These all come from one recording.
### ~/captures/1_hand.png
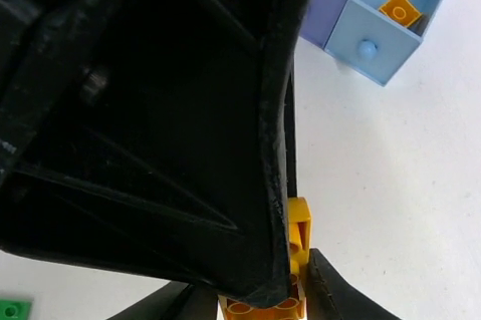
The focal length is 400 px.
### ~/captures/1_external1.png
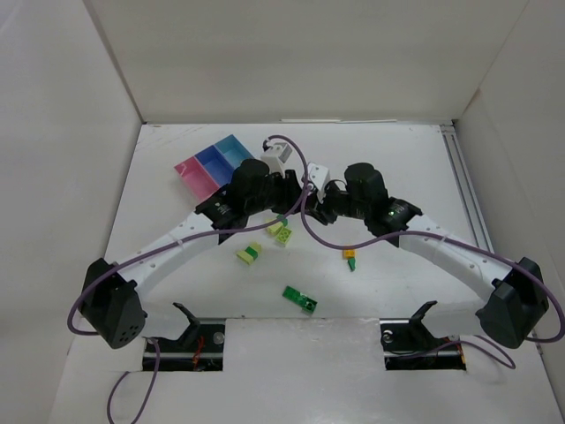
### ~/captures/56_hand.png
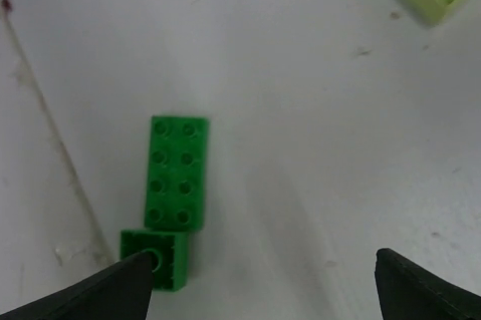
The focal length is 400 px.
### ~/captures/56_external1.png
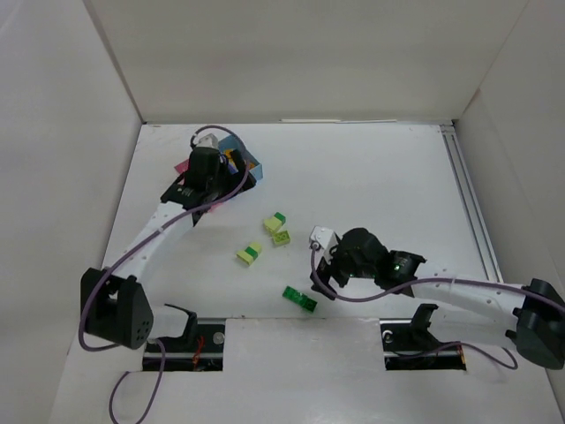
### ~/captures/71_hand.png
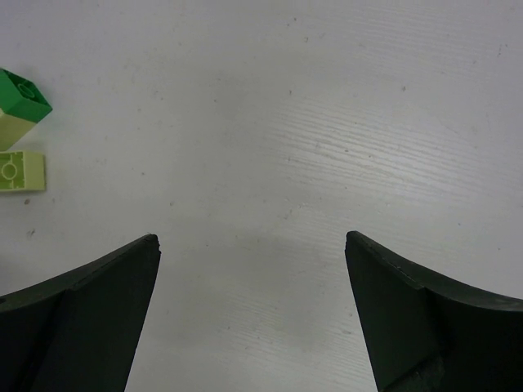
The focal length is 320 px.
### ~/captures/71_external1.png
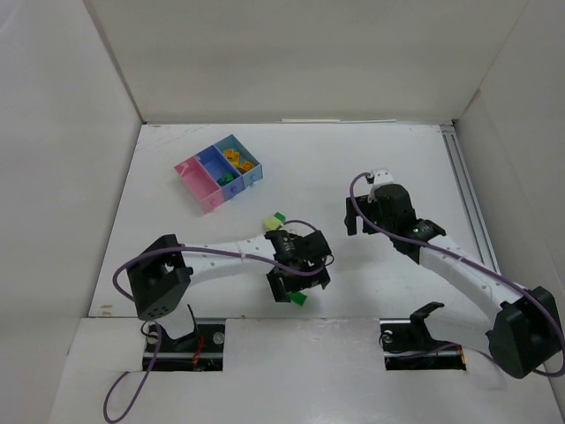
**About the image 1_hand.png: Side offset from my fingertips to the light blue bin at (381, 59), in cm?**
The off-center distance of the light blue bin at (381, 59) from the gripper centerline is 10.6 cm right.

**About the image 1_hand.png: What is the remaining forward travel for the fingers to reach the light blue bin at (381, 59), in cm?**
The fingertips would come level with the light blue bin at (381, 59) after a forward move of 27.0 cm.

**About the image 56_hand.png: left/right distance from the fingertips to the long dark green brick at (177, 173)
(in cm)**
The side offset from the fingertips to the long dark green brick at (177, 173) works out to 4.9 cm left.

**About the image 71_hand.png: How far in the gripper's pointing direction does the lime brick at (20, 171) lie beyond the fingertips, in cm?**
Looking down the gripper's axis, the fingertips are behind the lime brick at (20, 171) by 9.9 cm.

